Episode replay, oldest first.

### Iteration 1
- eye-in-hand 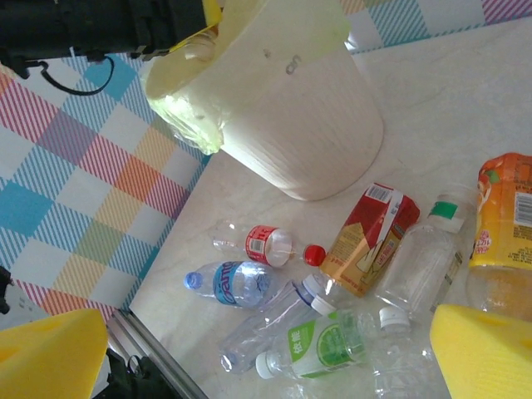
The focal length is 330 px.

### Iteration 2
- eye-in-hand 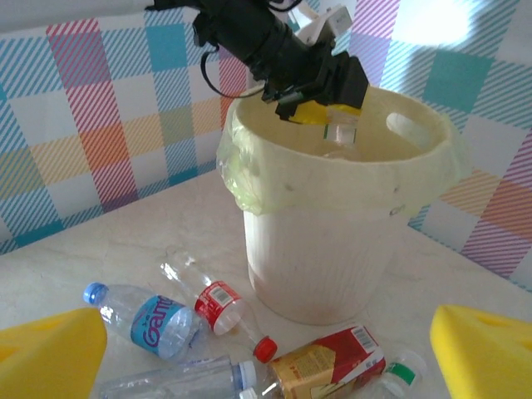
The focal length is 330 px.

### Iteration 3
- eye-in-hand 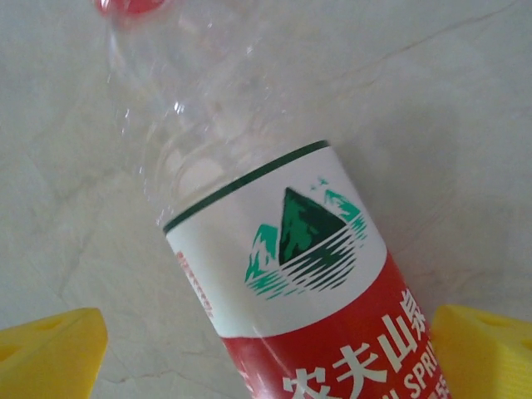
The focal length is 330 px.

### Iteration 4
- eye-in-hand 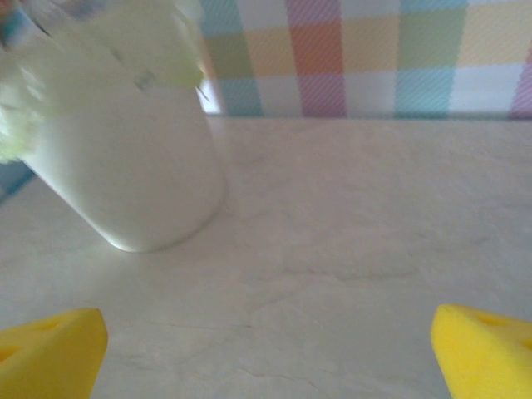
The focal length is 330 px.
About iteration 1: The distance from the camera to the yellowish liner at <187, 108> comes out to 38 cm.
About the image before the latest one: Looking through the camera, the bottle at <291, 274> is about 9 cm away.
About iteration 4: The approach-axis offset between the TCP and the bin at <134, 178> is 29 cm.
